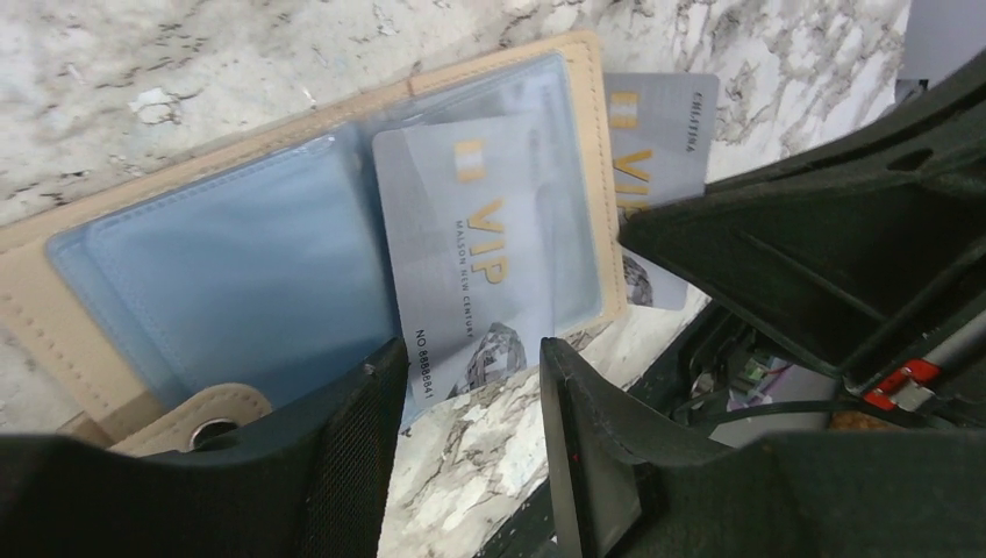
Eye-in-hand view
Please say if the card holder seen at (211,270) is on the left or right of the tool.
left
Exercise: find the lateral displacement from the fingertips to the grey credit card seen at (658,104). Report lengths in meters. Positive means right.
+0.057
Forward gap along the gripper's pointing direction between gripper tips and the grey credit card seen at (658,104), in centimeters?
6.0
